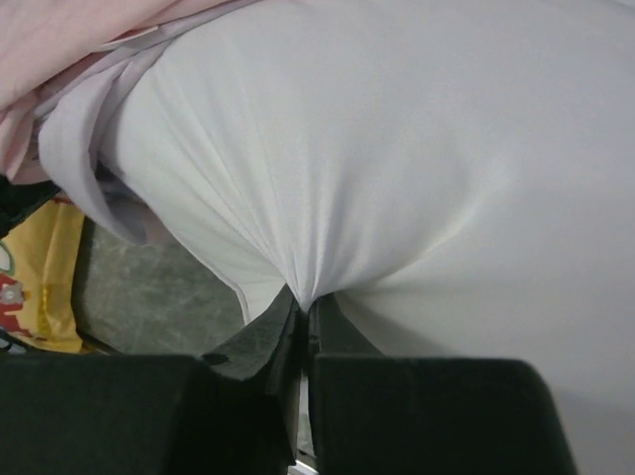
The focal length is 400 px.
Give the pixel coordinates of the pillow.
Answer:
[397, 157]

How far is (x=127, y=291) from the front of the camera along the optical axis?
50.1 centimetres

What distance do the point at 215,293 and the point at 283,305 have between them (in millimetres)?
351

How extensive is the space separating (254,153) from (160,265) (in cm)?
37.7

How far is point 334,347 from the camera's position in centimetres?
8.1

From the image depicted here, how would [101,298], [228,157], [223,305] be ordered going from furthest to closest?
1. [101,298]
2. [223,305]
3. [228,157]

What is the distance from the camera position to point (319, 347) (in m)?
0.082

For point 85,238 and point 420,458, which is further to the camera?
point 85,238

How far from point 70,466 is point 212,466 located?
0.048ft

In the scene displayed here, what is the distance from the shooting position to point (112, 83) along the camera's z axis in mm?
178

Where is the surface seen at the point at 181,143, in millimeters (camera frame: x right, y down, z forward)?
(-55, -38, 162)

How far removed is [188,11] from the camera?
0.174 metres

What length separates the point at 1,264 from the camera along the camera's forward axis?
48.0 centimetres

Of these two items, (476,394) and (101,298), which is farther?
(101,298)

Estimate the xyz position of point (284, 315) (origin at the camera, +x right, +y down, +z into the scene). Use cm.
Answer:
(-0.8, 2.0, 10.2)

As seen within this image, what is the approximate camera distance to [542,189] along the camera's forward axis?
0.137m

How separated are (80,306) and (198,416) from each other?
0.595 meters

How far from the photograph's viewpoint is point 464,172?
0.142 metres
